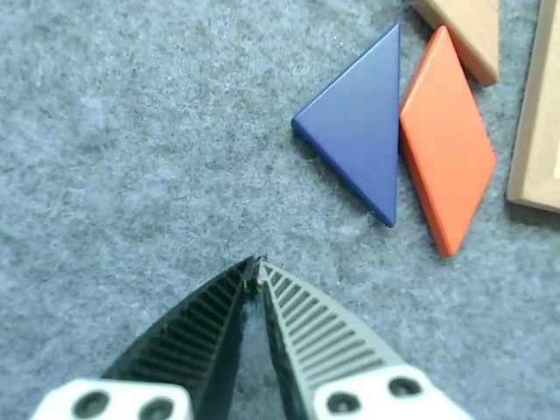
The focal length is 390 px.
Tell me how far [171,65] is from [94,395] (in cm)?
10.2

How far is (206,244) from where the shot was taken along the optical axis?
13.1 cm

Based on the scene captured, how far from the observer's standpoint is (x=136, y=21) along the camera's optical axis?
5.19 inches

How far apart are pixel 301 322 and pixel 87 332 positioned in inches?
2.99

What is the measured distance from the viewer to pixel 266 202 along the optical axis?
0.433 ft

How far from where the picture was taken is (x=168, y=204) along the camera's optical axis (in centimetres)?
13.1

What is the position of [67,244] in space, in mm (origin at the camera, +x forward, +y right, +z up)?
(129, -69, -12)

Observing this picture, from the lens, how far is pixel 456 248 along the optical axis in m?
0.13

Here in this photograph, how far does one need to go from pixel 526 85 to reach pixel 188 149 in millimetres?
117

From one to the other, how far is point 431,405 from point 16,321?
0.412ft

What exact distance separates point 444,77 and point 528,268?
2.78 inches

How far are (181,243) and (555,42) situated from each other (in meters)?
0.14

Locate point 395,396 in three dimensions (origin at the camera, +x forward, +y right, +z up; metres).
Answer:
(0.072, 0.021, -0.034)

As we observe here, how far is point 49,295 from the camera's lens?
0.13m

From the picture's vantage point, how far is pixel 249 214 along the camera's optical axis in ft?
0.43

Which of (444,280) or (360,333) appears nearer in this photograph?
(360,333)

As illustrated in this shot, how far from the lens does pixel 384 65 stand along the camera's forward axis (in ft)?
0.42

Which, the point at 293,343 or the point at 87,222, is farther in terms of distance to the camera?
the point at 87,222

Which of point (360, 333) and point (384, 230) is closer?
point (360, 333)

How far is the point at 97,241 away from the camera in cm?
13.0

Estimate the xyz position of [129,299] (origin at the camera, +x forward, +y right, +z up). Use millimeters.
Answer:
(130, -49, -30)
